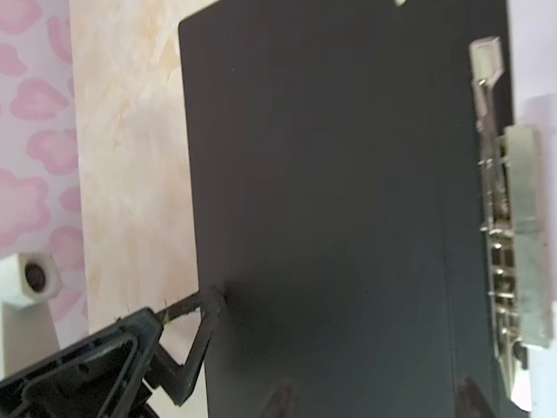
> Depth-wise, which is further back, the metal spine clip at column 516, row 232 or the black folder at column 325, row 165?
the black folder
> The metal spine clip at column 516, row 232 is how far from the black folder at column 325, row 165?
0.113 m
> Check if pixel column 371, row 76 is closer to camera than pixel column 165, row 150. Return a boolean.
true
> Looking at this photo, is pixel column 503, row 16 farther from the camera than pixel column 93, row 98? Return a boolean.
false
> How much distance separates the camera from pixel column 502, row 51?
0.156 m
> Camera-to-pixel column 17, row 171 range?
0.661 m
